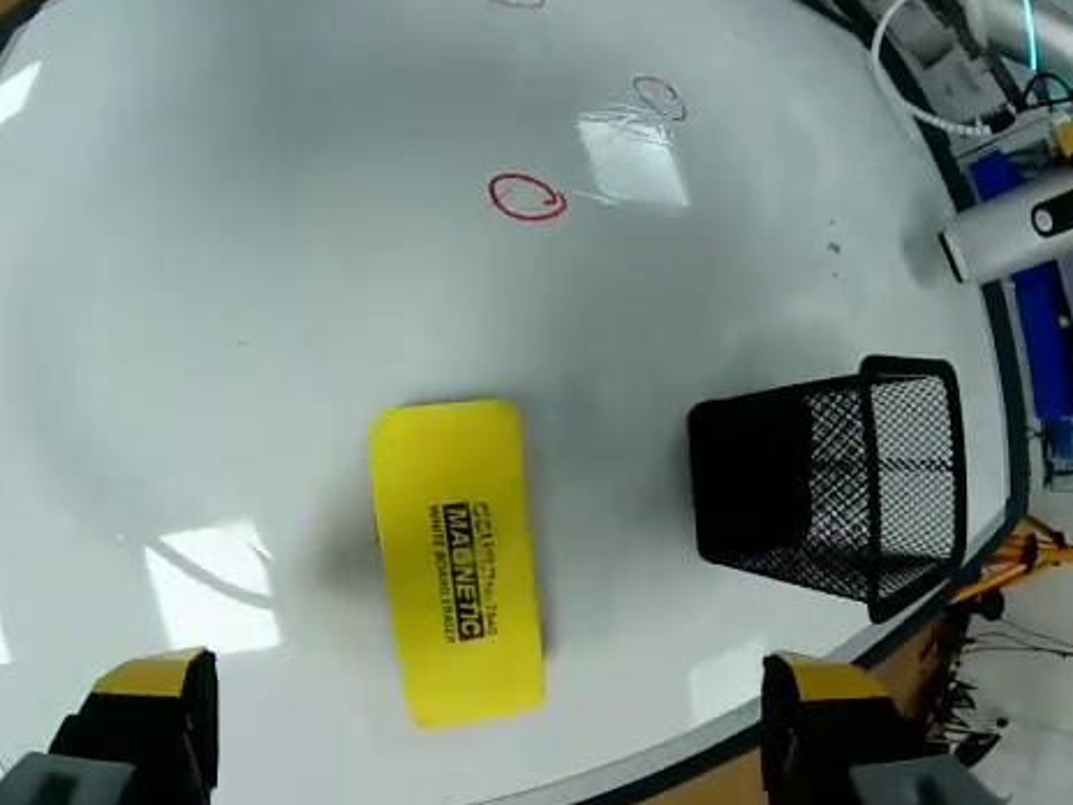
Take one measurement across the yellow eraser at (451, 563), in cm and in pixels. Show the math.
Actual size ≈ 4.8 cm
Edge pixels: (384, 570), (532, 556)
Apparent size = sqrt((532 - 384)^2 + (570 - 556)^2) = 149 px
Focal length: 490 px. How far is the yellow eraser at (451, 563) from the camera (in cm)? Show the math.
Depth = focal length * actual size / apparent size = 490 * 4.8 / 149 = 15.8 cm
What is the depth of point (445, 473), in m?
0.153
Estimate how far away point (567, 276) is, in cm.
19.2
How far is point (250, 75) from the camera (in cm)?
16.5
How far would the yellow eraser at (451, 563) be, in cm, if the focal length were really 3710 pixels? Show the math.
Depth = focal length * actual size / apparent size = 3710 * 4.8 / 149 = 119.5 cm
